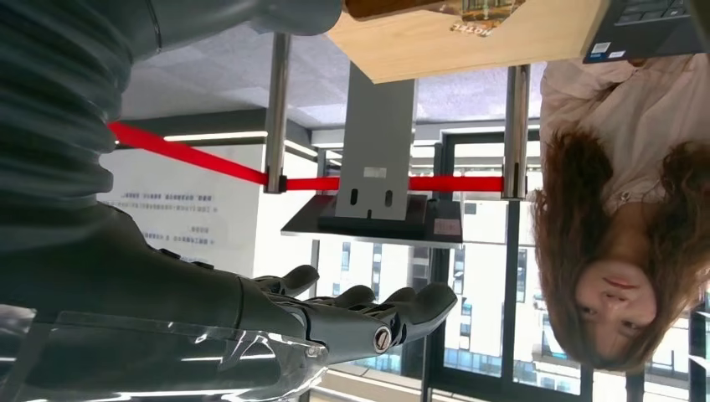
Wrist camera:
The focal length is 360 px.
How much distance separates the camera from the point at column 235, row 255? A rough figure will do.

About 316 cm.

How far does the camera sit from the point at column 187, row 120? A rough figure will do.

Somewhere near 346 cm.

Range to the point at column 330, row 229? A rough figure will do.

105 cm from the camera.

